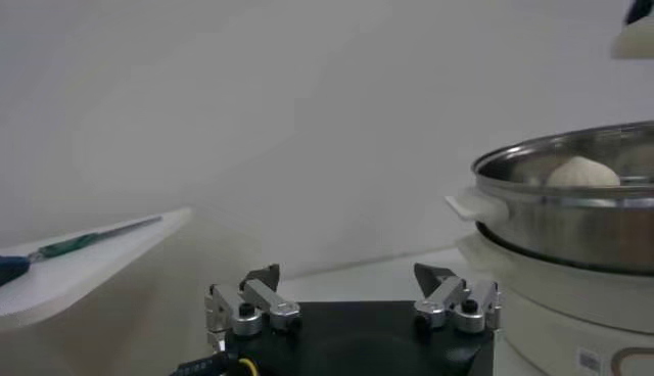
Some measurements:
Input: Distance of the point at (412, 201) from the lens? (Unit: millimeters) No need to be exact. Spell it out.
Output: Six hundred eighty-eight millimetres
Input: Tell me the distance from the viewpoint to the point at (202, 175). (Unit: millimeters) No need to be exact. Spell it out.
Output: Six hundred seventy-four millimetres
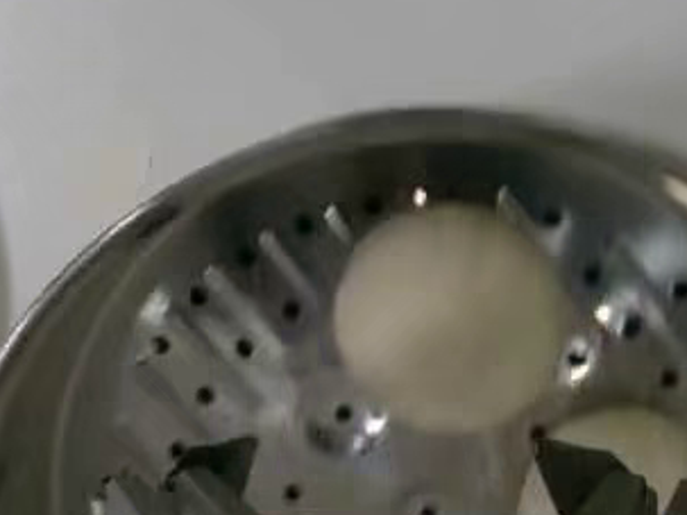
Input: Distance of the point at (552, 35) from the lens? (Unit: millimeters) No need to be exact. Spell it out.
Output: Three hundred eighty-nine millimetres
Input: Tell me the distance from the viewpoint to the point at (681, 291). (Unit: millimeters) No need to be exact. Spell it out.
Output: Two hundred sixty-five millimetres
